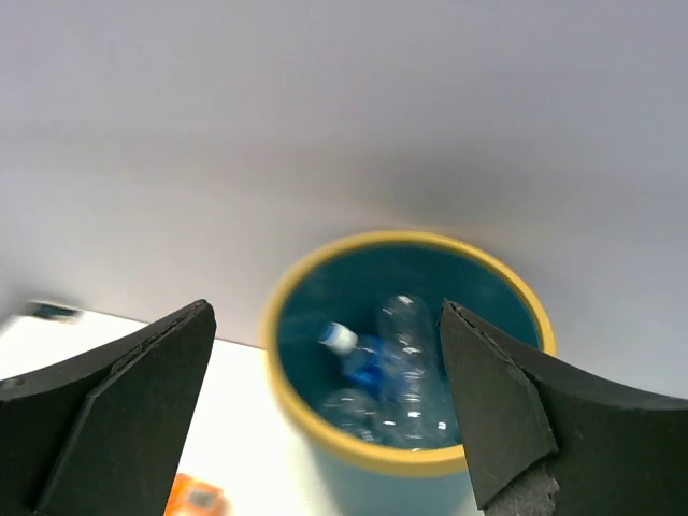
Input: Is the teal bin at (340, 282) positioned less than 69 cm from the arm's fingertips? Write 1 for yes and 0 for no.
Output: 1
